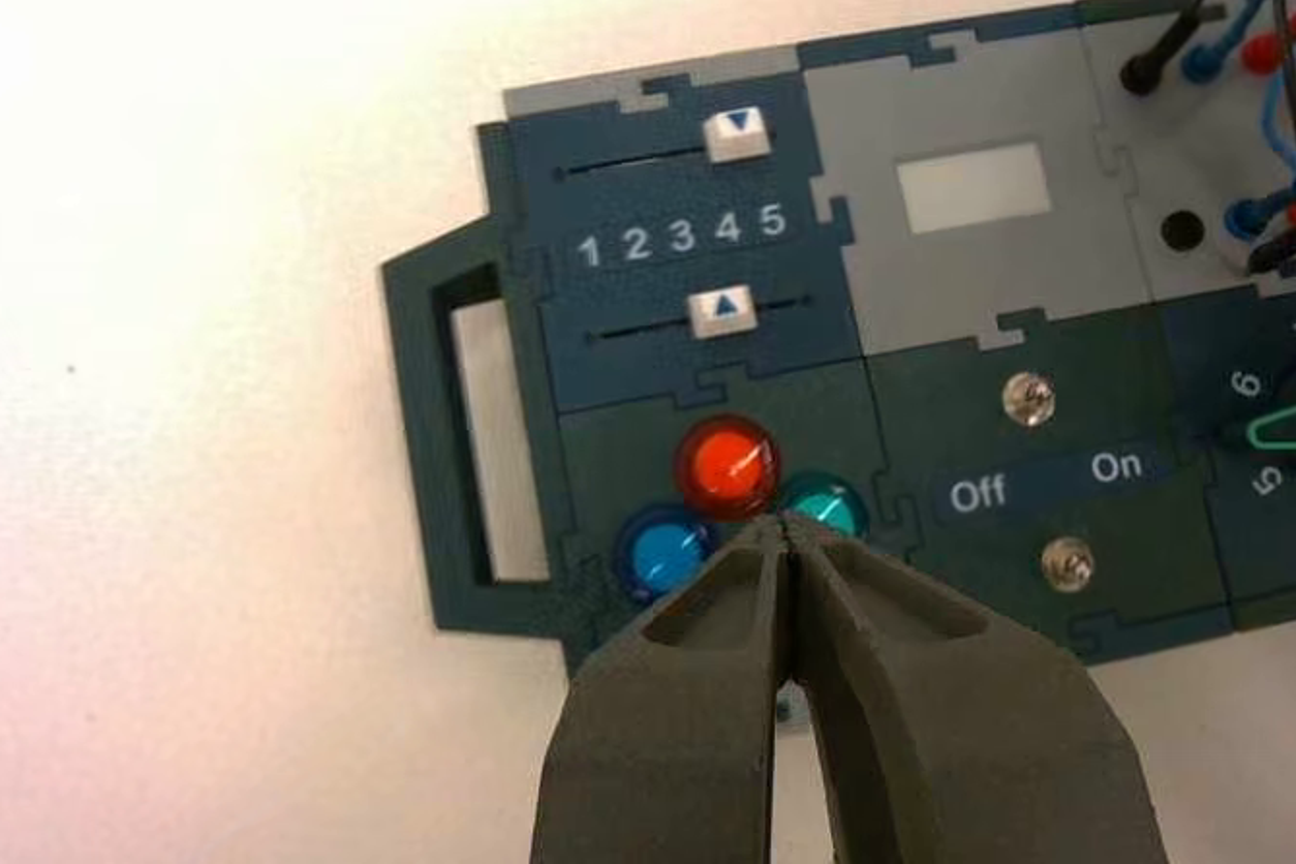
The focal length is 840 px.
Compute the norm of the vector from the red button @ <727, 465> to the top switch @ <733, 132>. 10.3cm.
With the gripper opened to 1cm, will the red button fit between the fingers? No.
